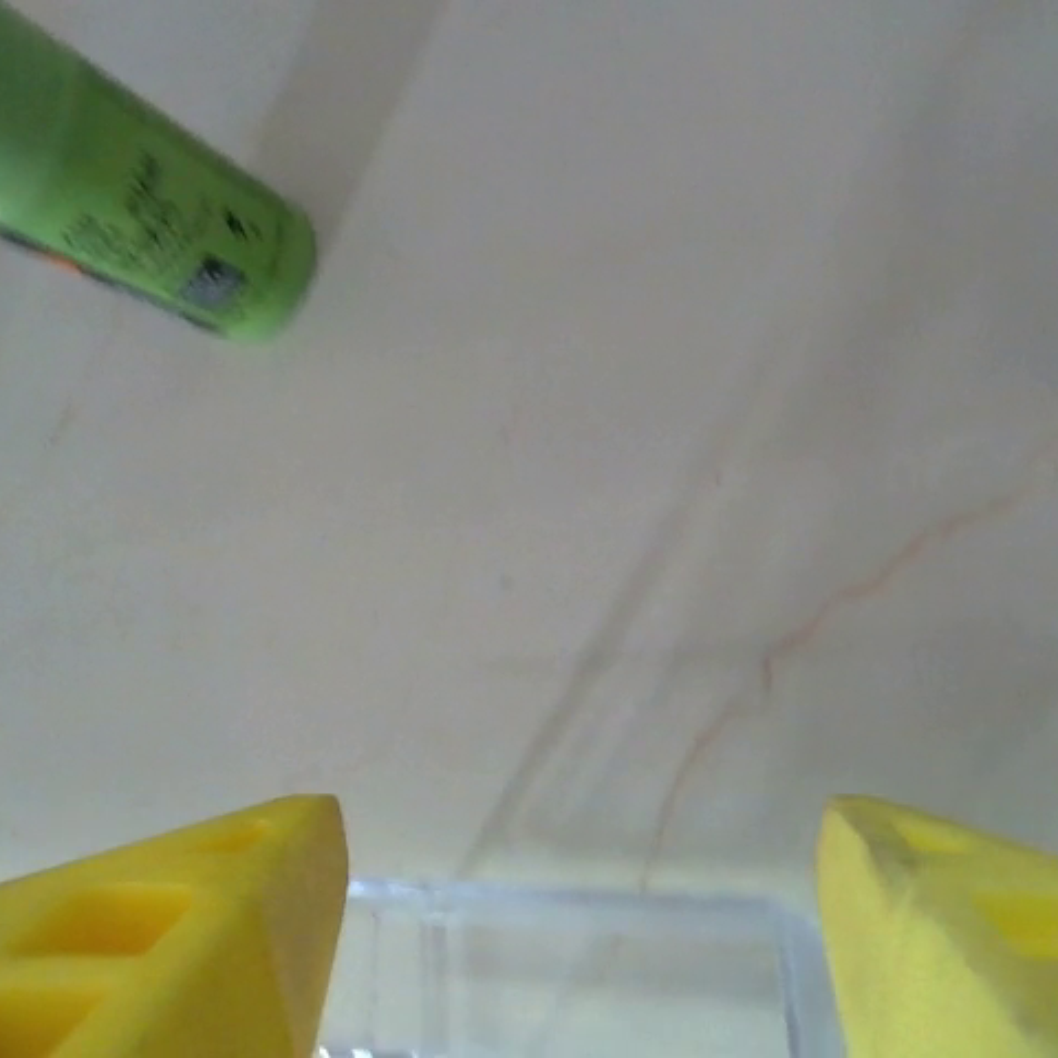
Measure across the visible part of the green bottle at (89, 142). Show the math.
Physical size ≈ 4.5 cm
Opposite edges: (40, 252), (116, 83)
Apparent size = sqrt((116 - 40)^2 + (252 - 83)^2) = 185 px
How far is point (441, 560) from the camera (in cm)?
23.5
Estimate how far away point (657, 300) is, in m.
0.221
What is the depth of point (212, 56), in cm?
30.5
